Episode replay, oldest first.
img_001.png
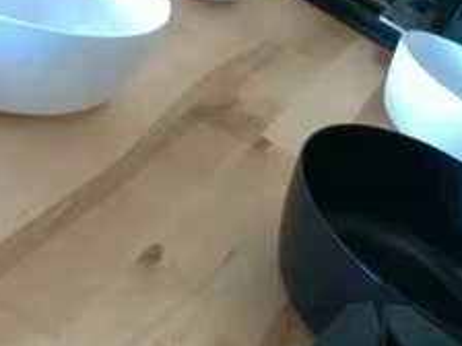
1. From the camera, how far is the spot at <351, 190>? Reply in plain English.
Around 14.8 inches.
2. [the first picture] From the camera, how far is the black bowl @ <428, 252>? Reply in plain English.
Somewhere near 15.1 inches.
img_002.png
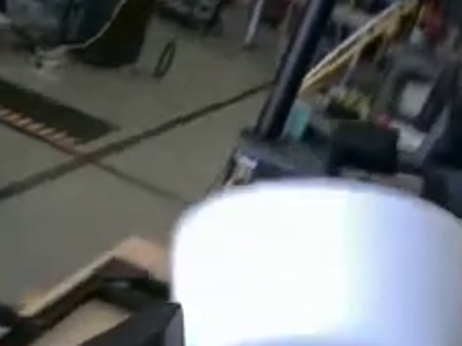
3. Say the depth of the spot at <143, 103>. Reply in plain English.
Looks like 162.4 inches.
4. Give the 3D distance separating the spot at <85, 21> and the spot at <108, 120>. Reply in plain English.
Just about 34.4 inches.
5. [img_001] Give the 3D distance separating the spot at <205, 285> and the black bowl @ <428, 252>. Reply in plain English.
5.7 inches
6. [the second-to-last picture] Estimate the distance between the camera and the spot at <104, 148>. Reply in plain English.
It's roughly 14.1 inches from the lens.
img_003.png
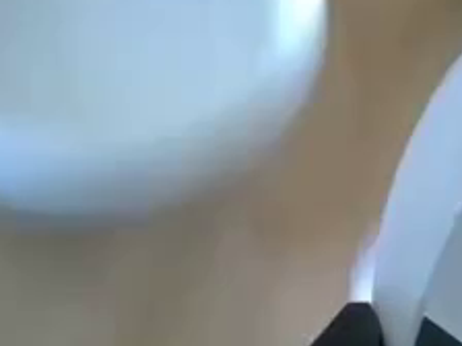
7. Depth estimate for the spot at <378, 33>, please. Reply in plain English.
It's 15.0 inches away.
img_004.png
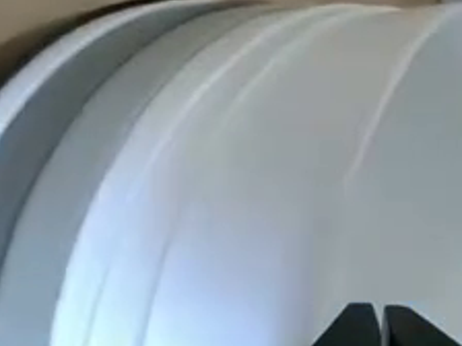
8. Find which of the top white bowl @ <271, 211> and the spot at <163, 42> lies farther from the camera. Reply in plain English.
the spot at <163, 42>
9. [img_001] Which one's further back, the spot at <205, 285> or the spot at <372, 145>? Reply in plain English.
The spot at <372, 145> is farther.
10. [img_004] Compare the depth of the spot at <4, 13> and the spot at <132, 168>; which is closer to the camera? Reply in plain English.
The spot at <132, 168>, by the look of it.
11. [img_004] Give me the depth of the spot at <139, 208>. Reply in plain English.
The camera is 4.9 inches from the spot at <139, 208>.
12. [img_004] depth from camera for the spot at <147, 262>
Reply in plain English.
Roughly 4.8 inches.
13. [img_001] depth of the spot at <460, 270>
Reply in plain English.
Somewhere near 14.8 inches.
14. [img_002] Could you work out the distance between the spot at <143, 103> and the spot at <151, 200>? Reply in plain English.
About 48.4 inches apart.
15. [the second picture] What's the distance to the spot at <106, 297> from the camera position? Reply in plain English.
I'd say 32.9 inches.
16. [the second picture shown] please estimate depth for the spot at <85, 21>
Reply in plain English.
That's 167.9 inches.
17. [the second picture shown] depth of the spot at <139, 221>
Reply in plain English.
Maybe 110.6 inches.
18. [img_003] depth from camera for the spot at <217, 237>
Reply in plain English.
It's 12.7 inches away.
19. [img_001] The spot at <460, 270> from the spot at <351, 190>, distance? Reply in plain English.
I'd say 3.2 inches.
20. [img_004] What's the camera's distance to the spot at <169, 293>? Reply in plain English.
Depth: 4.7 inches.
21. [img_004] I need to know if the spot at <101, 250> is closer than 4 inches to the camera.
No
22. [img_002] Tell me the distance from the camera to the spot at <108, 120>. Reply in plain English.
Somewhere near 146.0 inches.
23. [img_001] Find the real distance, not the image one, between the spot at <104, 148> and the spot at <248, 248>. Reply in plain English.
Close to 3.6 inches.
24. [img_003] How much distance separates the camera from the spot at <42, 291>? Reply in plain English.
The camera is 11.5 inches from the spot at <42, 291>.
